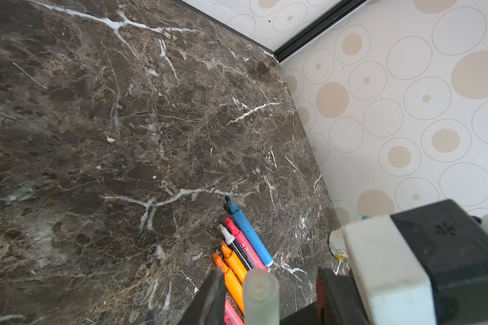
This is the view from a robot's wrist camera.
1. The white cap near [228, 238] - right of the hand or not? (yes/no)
No
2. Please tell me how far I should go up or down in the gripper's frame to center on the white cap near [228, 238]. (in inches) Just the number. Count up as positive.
-5.8
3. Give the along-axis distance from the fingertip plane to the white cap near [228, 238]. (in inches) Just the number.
6.4
